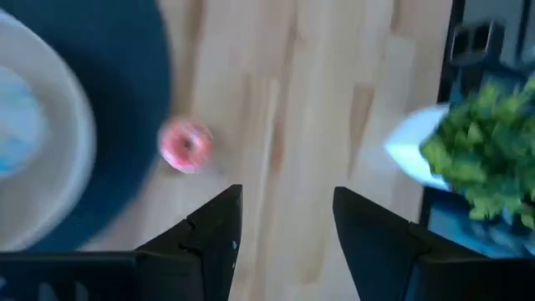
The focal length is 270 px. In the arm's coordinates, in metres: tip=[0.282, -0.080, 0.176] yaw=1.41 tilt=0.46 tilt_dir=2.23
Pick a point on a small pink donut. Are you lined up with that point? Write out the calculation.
Small pink donut: pixel (186, 141)
Where the gripper would land: (222, 169)
Offset right in the picture ≈ -0.037 m
Offset up in the picture ≈ 0.027 m
Picture right, in the arm's axes = (cos(yaw), sin(yaw)) = (cos(1.41), sin(1.41)) = (0.160, 0.987)
Picture up, in the arm's axes = (-sin(yaw), cos(yaw)) = (-0.987, 0.160)
Move = offset right × picture right + offset up × picture up = -0.037 × (0.160, 0.987) + 0.027 × (-0.987, 0.160) = (-0.033, -0.032) m
Goal = tip + move = (0.282, -0.080) + (-0.033, -0.032) = (0.249, -0.112) m
Length of the move = √((-0.033)² + (-0.032)²) = 0.046 m
Lined up (within 0.02 m)? 0.046 ≥ 0.02, so no
